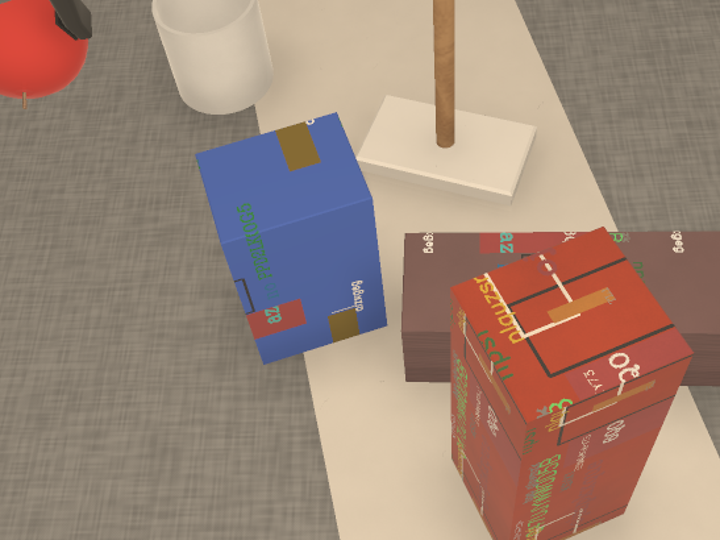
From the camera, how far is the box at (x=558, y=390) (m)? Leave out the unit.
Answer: 0.375
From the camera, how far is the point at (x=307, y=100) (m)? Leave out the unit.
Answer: 0.734
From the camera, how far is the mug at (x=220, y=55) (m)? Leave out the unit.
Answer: 0.686
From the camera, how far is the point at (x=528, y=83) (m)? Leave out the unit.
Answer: 0.725
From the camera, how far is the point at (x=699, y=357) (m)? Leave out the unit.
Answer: 0.547
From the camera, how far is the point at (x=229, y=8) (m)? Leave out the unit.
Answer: 0.740
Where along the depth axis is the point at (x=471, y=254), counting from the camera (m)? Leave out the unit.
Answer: 0.565
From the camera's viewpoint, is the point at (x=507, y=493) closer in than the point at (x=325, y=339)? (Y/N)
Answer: Y
